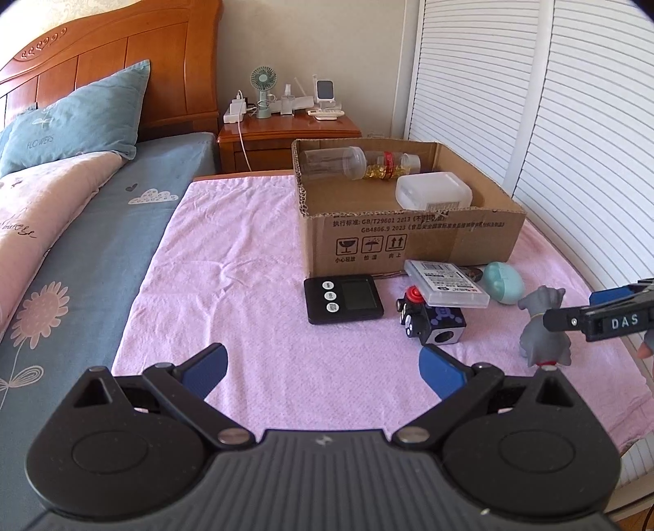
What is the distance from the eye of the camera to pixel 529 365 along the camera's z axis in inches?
8.50

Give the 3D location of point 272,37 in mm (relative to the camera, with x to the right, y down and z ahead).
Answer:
(-209, -966, 957)

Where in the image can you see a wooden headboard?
(102, 60)

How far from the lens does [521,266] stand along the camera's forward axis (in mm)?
335

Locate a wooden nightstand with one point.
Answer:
(286, 135)

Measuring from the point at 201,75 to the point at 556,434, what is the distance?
3.983ft

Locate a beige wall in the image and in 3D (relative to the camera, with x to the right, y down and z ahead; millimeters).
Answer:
(319,45), at (-16, -958, 1017)

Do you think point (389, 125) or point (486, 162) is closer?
point (486, 162)

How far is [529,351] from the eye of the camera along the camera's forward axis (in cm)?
21.6

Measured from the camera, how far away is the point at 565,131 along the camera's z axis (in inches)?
17.46

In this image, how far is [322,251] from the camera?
27.7cm

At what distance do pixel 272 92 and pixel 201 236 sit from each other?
102.6 cm

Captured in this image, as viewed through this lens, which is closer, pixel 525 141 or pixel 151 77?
pixel 525 141

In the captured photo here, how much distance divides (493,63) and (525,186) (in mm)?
398

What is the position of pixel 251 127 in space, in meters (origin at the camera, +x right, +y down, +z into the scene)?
(-0.242, -0.498, 0.931)

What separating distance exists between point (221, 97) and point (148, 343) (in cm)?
117.0

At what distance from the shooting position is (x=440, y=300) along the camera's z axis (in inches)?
8.75

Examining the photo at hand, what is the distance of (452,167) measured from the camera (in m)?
0.437

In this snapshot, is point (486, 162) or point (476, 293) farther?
point (486, 162)

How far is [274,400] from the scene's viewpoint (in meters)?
0.211
